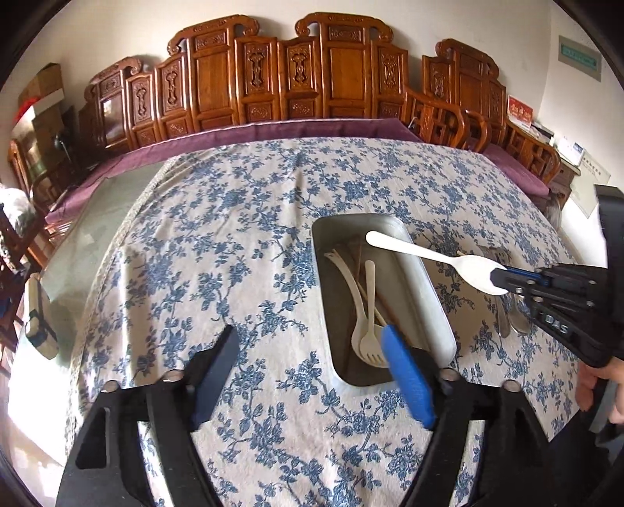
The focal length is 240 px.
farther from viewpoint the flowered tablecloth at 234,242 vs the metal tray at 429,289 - The flowered tablecloth.
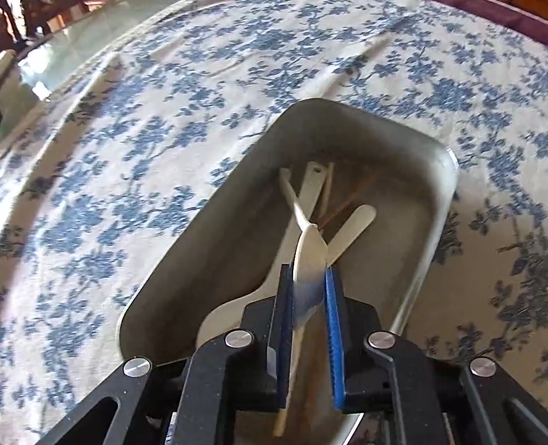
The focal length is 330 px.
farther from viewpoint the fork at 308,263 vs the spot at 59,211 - The spot at 59,211.
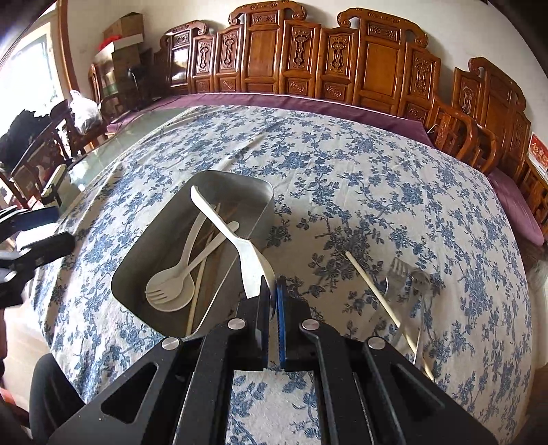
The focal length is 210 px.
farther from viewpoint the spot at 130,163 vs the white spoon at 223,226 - The spot at 130,163.
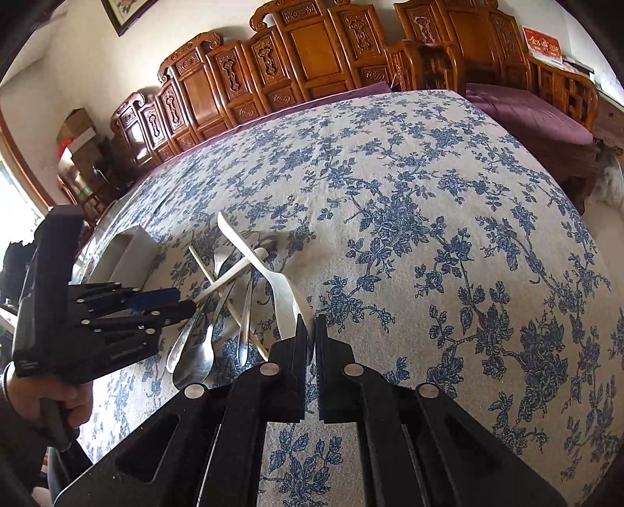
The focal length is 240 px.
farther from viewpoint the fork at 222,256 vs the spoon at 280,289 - The fork.
